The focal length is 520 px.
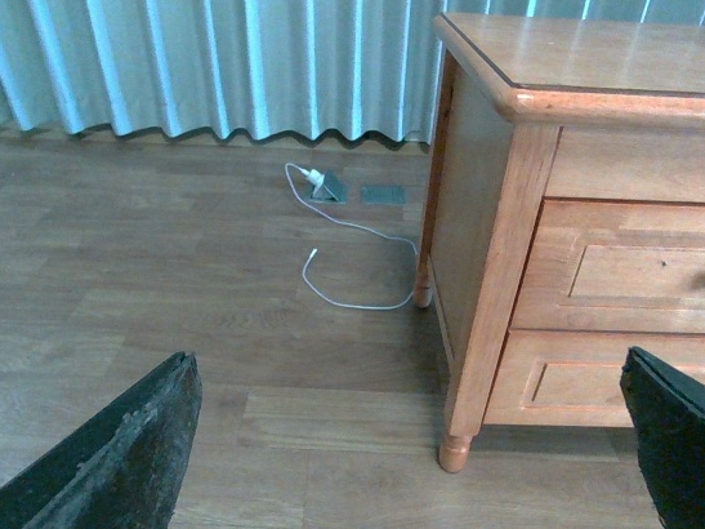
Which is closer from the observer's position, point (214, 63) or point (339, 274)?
point (339, 274)

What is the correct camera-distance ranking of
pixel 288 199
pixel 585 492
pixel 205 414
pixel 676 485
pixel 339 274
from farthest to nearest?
pixel 288 199 > pixel 339 274 > pixel 205 414 > pixel 585 492 > pixel 676 485

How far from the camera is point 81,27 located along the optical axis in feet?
4.939

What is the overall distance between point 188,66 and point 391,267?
37.73 inches

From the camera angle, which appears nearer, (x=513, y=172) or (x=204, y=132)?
(x=513, y=172)

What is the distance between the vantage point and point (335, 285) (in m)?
1.058

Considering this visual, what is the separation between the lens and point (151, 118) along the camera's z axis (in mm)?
1666

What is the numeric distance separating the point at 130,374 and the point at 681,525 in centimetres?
86.8

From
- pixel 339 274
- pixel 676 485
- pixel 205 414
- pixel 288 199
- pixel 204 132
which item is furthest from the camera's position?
pixel 204 132

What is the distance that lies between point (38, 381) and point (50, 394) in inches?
1.68

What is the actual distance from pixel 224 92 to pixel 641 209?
1.428 m

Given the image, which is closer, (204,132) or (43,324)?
(43,324)

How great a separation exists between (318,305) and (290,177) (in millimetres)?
601

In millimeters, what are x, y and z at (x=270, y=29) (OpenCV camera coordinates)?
(-244, -695, 1521)

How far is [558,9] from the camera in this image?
1.413m

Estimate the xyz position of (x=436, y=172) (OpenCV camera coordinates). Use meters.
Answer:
(0.134, -0.147, 0.824)

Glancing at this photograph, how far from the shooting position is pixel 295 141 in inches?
68.64

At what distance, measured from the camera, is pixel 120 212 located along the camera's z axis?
1.277 metres

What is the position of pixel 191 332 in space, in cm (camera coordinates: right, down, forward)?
(-29.0, 12.2, 92.2)

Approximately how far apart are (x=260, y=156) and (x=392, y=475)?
116.4 cm

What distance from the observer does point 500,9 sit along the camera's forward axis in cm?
145.8

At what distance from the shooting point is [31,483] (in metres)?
0.065

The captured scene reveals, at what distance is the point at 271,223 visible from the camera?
4.136ft
